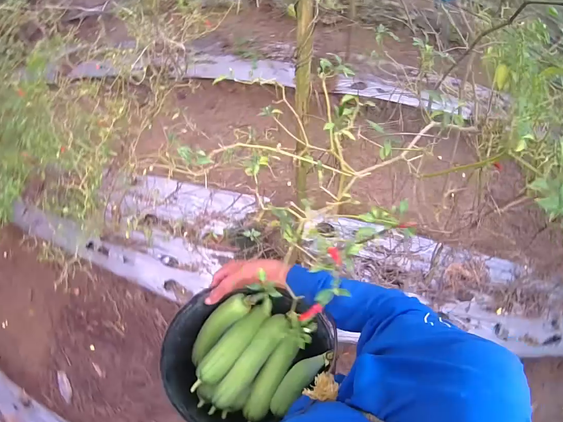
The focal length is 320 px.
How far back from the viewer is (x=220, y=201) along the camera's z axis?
1536 millimetres

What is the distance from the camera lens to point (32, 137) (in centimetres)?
84.7

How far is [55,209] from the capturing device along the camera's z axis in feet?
4.14

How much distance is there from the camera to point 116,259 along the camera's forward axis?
4.498 feet

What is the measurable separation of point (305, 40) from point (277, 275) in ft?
1.39

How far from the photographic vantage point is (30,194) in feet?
4.80

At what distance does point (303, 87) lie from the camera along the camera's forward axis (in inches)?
24.01

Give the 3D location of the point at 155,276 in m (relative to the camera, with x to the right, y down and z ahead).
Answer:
(-0.567, 0.307, 1.356)

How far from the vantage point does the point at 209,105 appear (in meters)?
2.11

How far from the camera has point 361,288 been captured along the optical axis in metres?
0.43

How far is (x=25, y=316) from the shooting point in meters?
1.27

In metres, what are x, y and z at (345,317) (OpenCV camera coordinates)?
(0.097, 0.152, 0.435)

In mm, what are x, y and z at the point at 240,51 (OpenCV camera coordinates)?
(-263, -1213, 2186)
